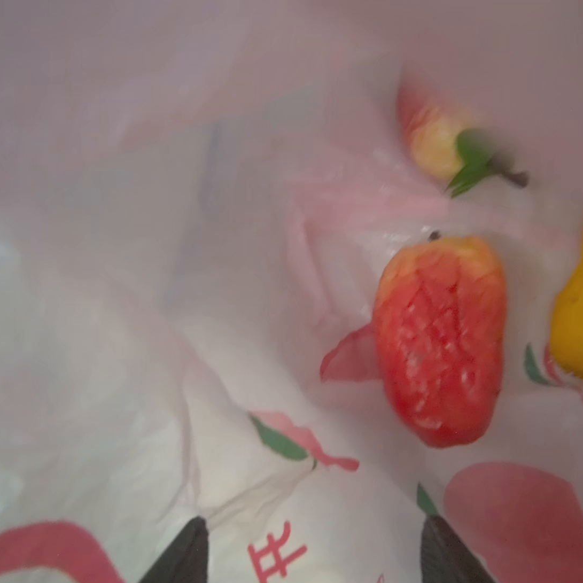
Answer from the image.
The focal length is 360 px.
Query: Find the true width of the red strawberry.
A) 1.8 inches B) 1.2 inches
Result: A
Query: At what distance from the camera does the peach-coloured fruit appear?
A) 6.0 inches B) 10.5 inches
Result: A
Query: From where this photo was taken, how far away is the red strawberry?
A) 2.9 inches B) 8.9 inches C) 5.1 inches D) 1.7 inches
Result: C
